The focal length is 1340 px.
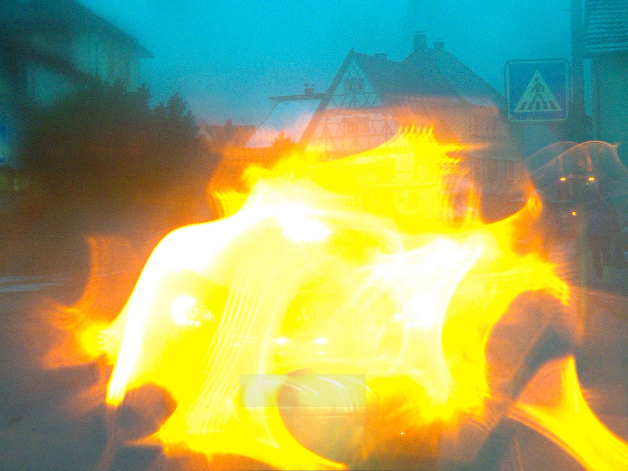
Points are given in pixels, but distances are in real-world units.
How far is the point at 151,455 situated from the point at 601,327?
9.30m

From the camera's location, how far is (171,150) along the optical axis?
3487 centimetres

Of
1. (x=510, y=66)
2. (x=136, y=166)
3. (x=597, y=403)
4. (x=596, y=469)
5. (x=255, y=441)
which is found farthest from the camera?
(x=136, y=166)

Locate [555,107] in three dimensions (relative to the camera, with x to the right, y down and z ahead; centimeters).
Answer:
(303, -160, 1691)

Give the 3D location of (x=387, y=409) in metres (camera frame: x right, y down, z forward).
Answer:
(0.39, 0.93, 7.19)

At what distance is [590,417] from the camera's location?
951 centimetres

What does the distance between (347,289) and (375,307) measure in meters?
0.21

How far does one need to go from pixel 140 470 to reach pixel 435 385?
1641 mm

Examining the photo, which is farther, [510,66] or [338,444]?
[510,66]

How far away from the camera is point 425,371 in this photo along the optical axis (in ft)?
23.8

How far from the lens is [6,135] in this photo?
1010 inches

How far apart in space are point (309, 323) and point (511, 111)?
1027 centimetres

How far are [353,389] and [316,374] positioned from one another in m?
0.22

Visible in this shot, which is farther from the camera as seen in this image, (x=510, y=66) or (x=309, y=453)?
(x=510, y=66)

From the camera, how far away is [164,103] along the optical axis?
3595 centimetres

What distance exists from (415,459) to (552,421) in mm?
2677

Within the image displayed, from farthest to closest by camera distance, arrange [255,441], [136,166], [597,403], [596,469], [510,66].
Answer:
[136,166] → [510,66] → [597,403] → [596,469] → [255,441]

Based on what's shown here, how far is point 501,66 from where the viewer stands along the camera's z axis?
55.8ft

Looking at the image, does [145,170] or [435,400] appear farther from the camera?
[145,170]

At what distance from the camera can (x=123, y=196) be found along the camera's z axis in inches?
1325

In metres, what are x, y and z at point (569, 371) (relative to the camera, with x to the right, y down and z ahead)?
(2.27, 1.20, 11.96)

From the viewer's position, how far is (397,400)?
7167mm

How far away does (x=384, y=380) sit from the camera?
23.6 ft
